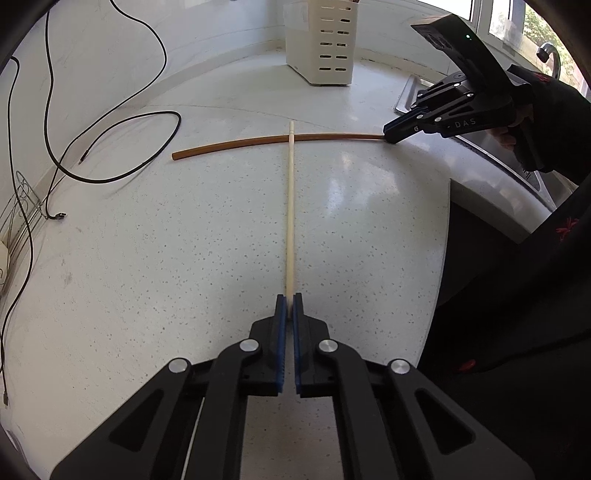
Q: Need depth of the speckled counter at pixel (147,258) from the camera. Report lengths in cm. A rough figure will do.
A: approx. 15 centimeters
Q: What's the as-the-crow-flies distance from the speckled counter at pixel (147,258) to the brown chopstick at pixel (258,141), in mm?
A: approx. 155 millimeters
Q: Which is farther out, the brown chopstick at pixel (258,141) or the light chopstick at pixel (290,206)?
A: the brown chopstick
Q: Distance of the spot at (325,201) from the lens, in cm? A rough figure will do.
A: approx. 17 centimeters
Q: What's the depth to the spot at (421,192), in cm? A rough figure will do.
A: approx. 18 centimeters
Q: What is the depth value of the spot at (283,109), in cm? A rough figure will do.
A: approx. 26 centimeters
